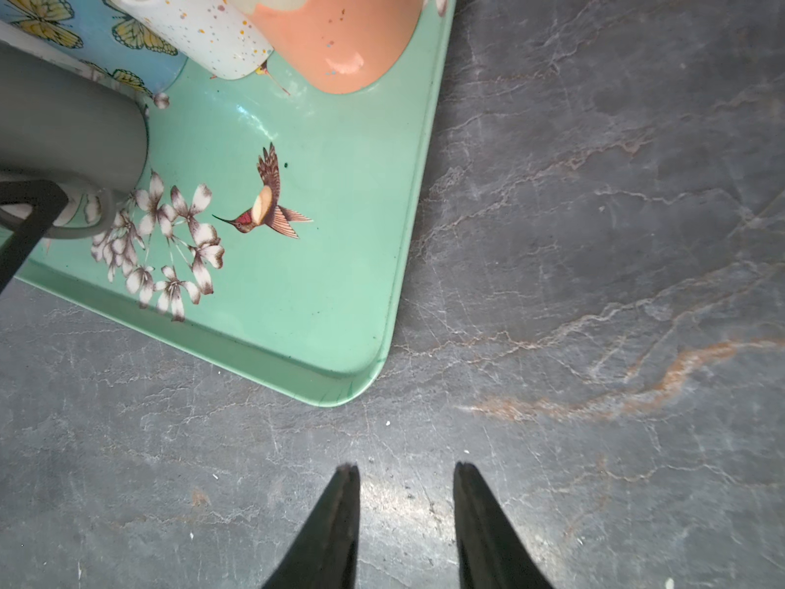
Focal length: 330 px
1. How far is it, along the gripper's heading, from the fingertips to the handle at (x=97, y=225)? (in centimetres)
20.4 centimetres forward.
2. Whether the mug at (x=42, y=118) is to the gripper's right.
No
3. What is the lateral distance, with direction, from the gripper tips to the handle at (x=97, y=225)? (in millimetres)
Estimate: 260 millimetres left.
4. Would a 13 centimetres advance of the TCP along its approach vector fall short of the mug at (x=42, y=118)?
Yes
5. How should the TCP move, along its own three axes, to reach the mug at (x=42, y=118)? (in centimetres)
Go 23.9 centimetres left, 8.8 centimetres up and 17.3 centimetres forward.
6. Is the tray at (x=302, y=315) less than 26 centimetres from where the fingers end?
Yes
